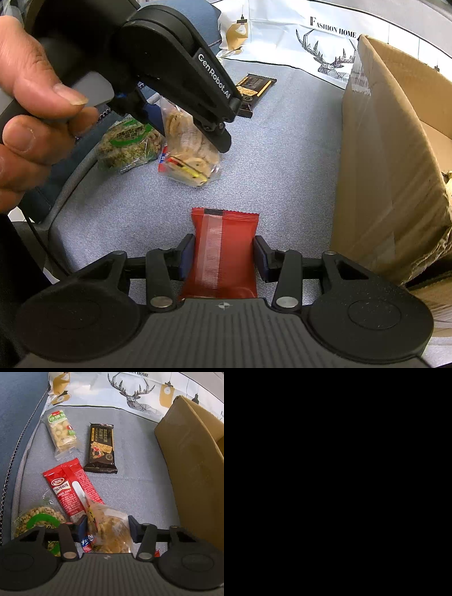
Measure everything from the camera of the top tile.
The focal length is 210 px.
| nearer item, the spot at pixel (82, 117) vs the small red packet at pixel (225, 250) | the spot at pixel (82, 117) |
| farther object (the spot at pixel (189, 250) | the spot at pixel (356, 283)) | the spot at pixel (189, 250) |
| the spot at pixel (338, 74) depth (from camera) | 14.5 inches |
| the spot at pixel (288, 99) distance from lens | 11.8 inches |
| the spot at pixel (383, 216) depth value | 3.2 inches |
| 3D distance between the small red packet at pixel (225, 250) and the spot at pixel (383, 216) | 3.7 inches |
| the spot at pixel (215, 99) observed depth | 4.3 inches |
